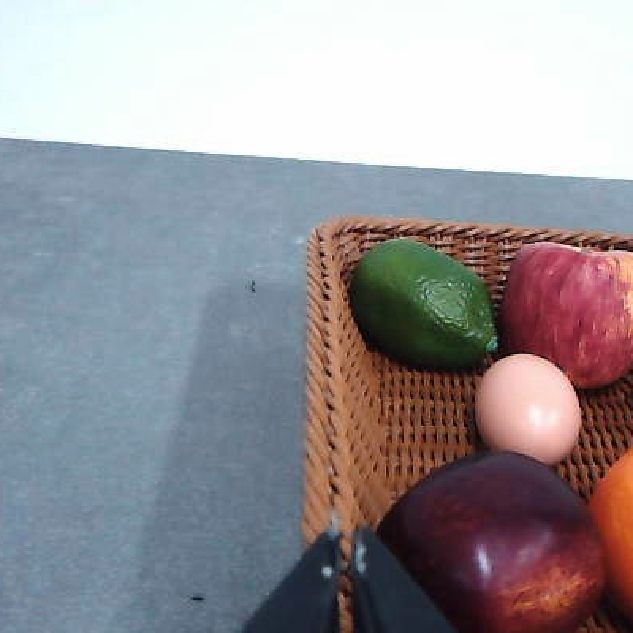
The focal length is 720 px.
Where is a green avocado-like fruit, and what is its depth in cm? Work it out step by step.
Location: (423, 303)
Opposite edges: (353, 273), (499, 346)
Apparent size = √((499 − 353)² + (346 − 273)²) = 163 px
Real size ≈ 8.2 cm
Distance = focal length × real size ÷ apparent size = 720 × 8.2 ÷ 163 = 36.2 cm
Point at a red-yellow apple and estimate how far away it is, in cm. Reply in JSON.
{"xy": [581, 310], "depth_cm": 32.9}
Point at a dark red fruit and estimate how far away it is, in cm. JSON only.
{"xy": [499, 543], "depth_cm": 19.8}
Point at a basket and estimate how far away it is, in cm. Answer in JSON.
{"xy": [333, 412], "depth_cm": 24.6}
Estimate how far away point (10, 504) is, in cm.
28.8
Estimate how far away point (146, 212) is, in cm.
55.9
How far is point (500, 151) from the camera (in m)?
0.717
